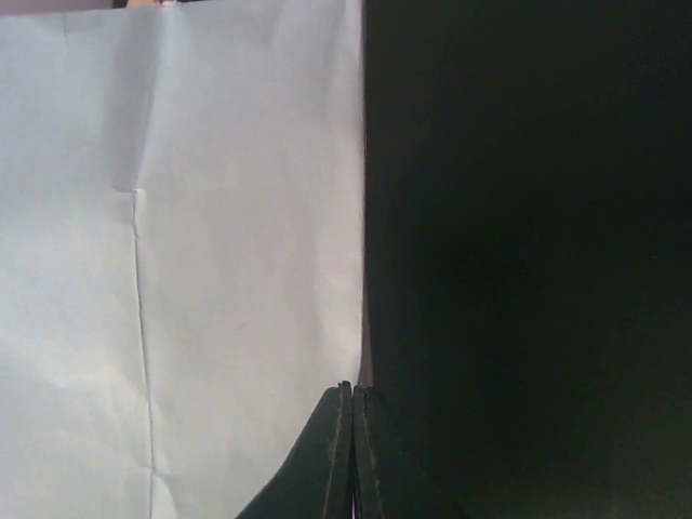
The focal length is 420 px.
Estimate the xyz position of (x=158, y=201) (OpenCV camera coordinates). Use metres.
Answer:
(-0.059, -0.019, 0.136)

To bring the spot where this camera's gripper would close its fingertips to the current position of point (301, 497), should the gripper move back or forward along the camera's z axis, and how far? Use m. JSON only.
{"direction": "back", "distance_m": 0.041}

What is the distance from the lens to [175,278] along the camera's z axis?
13.5 cm

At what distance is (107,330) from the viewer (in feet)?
0.473

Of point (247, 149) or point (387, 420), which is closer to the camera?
point (387, 420)

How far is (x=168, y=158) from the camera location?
13.6 centimetres

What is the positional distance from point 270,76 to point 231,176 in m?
0.032

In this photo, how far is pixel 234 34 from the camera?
13.1cm

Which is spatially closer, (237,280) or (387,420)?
(387,420)

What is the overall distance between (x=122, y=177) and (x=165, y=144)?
0.020 metres

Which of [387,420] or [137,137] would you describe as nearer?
[387,420]

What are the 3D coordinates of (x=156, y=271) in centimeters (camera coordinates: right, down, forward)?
(-6.0, 0.4, 13.6)

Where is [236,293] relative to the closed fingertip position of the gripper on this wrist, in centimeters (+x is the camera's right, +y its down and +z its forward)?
(-3.5, -2.3, 3.4)

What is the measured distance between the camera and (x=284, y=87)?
0.410 feet

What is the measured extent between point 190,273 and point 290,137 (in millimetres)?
52

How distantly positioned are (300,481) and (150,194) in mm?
110

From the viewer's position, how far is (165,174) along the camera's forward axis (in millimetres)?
136

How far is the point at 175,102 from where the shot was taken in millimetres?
137

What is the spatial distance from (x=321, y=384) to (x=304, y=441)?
50mm

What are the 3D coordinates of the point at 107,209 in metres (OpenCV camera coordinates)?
(-0.080, -0.018, 0.143)

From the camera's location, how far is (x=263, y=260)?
12.7 centimetres

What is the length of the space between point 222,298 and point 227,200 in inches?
1.20

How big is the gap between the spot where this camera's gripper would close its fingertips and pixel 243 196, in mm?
71

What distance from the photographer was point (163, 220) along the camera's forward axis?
0.136 m
